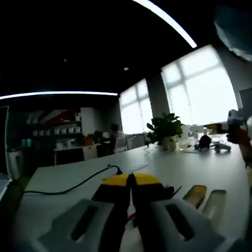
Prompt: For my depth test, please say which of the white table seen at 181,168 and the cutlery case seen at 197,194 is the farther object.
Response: The white table.

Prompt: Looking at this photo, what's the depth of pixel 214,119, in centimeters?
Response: About 176.8 cm.

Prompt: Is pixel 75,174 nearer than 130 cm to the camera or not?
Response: Yes.

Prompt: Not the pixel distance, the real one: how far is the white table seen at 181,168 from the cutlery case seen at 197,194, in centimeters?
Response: About 26.7 cm.

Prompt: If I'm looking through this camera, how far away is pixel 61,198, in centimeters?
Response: About 29.6 cm.

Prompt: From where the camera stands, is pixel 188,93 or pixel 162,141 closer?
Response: Pixel 162,141.

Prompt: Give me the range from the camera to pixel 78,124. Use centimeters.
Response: About 468.8 cm.

